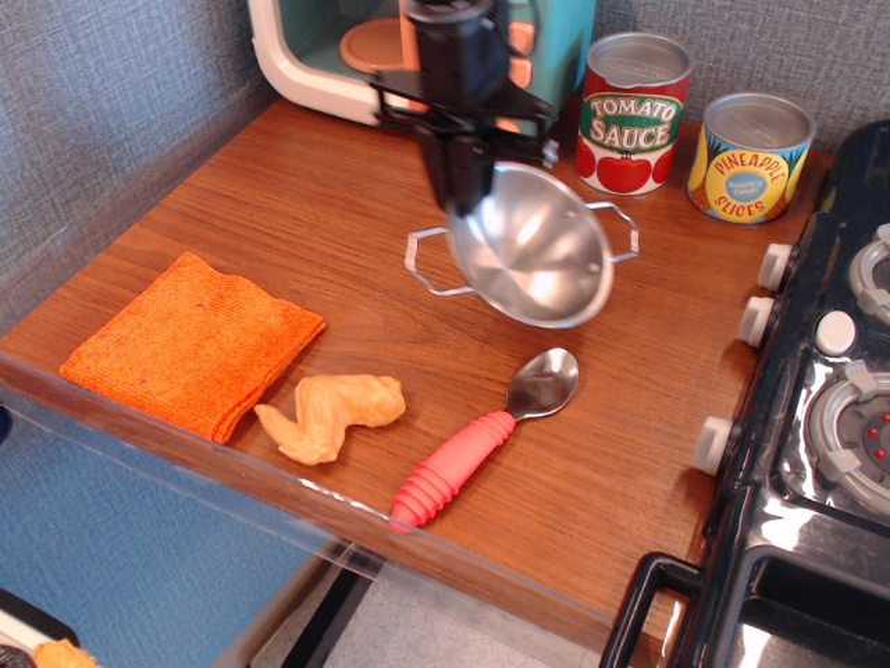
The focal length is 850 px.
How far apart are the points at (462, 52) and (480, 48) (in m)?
0.01
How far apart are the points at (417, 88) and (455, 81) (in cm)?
3.1
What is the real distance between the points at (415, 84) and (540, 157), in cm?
7.5
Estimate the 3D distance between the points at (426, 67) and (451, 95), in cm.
1.7
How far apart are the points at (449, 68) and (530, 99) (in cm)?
4.0
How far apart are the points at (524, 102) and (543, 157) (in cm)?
2.7
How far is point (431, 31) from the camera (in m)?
0.38
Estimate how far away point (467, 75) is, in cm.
39.0
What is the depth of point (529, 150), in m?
0.41
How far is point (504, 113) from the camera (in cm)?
39.4
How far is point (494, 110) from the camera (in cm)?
39.5
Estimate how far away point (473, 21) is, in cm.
38.0
